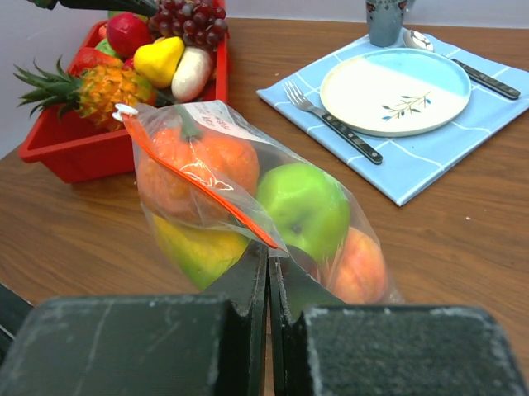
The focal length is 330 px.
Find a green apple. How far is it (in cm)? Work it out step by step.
Position in the image: (306, 201)
Edge pixels: (262, 179), (346, 235)
Size in pixels = √((346 − 262)² + (235 − 179)²) = 101 px
Real size ≈ 6.0 cm
Distance = focal length × real size / size in pixels = 330 × 6.0 / 101 = 19.6 cm
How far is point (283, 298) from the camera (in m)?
0.080
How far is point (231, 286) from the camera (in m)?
0.087
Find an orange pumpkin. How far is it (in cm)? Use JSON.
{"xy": [221, 160], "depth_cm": 17.3}
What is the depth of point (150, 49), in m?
0.508
